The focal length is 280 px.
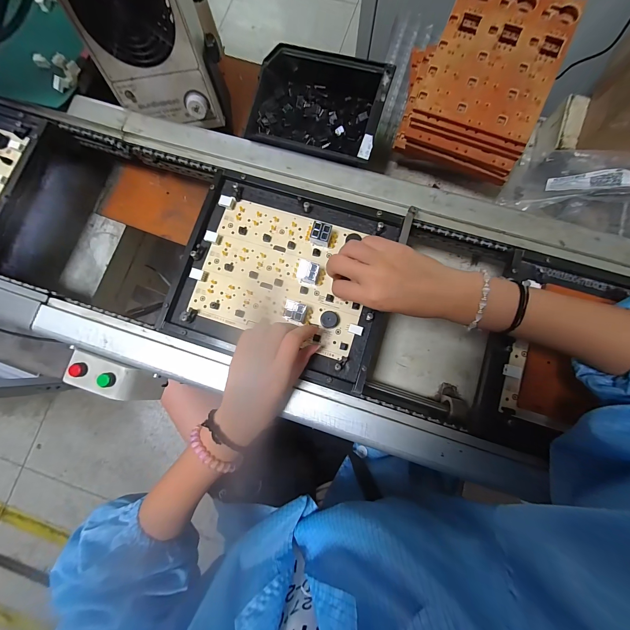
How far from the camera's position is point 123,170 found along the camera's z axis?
490 mm

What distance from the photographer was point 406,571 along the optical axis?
216mm

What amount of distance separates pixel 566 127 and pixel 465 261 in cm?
23.2

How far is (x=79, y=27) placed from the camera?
341mm

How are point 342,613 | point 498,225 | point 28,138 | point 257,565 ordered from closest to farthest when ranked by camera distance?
point 342,613 → point 257,565 → point 498,225 → point 28,138

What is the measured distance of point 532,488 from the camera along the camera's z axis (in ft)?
0.998

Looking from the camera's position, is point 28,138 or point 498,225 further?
point 28,138

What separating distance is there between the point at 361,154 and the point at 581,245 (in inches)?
11.35

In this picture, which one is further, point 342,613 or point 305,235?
point 305,235

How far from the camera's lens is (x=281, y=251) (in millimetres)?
367

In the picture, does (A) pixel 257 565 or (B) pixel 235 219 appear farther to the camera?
(B) pixel 235 219

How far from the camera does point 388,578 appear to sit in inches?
9.00

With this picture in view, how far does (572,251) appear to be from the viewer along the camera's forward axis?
33.8 cm

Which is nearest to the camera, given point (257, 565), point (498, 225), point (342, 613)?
point (342, 613)

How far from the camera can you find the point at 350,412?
326 mm

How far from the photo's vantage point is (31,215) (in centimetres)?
49.2

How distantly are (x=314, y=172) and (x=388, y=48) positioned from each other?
304 millimetres

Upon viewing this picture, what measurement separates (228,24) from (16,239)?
1.305m

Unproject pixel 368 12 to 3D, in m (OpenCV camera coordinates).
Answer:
(0.102, -0.576, 0.527)

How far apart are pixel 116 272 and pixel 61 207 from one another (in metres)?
0.148

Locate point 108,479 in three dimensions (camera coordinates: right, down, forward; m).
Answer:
(-0.733, 0.586, 0.983)

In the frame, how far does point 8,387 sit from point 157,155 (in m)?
0.763

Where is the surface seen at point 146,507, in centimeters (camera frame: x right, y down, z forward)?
(-19.0, 21.7, 31.2)
